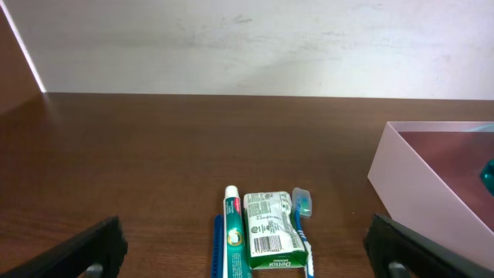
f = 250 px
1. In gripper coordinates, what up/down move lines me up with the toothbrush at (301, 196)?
Down by 0.133 m
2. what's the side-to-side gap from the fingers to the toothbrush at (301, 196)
Right by 0.069 m
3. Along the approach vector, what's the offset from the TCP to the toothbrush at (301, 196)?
0.184 m
